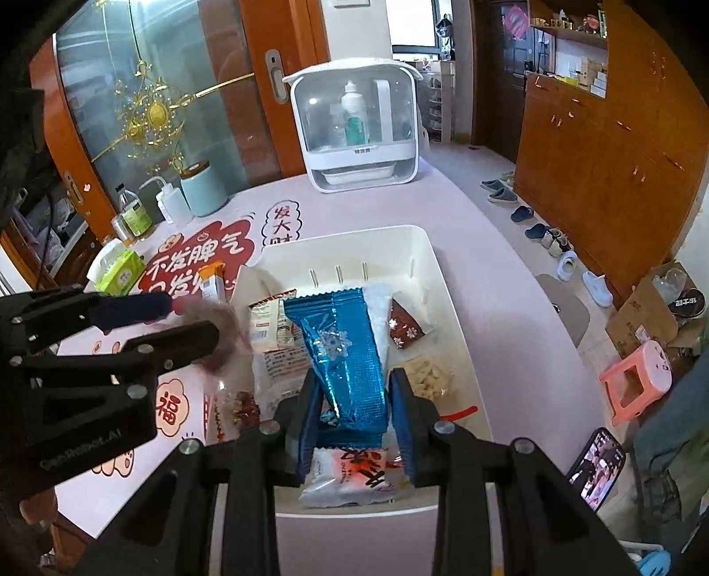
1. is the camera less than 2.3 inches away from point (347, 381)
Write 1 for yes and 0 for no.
0
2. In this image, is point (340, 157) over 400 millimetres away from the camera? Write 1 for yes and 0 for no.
1
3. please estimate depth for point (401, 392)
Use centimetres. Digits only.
9.9
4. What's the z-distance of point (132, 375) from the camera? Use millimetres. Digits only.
71
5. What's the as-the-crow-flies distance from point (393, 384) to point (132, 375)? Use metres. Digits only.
0.104
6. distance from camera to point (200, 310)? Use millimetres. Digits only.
132
